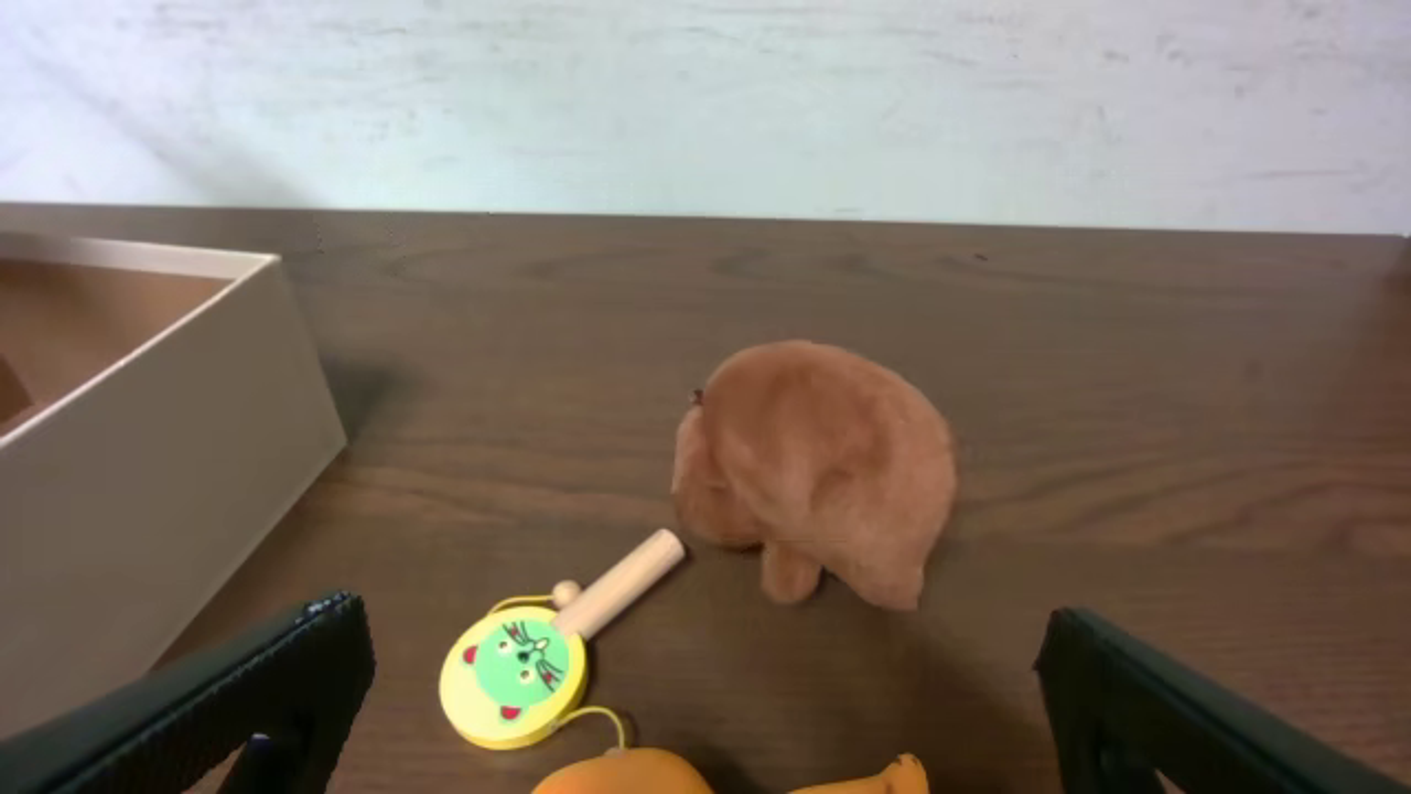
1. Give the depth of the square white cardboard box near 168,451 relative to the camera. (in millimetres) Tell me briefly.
It's 250 mm away.
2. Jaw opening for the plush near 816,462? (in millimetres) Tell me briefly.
About 105 mm.
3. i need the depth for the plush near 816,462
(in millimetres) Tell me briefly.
Roughly 246 mm from the viewpoint.
